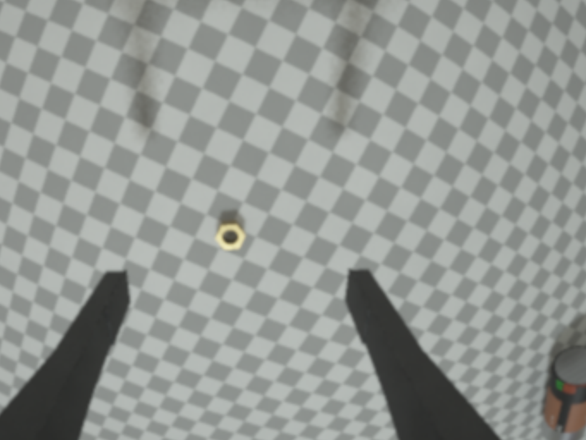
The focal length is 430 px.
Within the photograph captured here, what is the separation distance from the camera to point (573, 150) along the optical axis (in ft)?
0.569

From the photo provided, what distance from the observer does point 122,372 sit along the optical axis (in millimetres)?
184

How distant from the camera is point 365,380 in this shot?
20.3 cm

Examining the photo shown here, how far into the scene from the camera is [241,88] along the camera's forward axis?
14.5cm

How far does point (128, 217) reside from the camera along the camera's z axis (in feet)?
0.514

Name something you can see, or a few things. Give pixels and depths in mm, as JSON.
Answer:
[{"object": "nut", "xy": [231, 241], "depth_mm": 164}, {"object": "battery", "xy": [571, 394], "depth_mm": 199}]

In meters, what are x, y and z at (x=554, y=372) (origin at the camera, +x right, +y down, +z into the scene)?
(0.153, 0.090, 0.211)

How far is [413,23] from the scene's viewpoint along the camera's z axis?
0.472 ft

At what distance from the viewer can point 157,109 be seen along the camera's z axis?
0.143 m

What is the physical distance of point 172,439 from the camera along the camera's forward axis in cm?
20.5
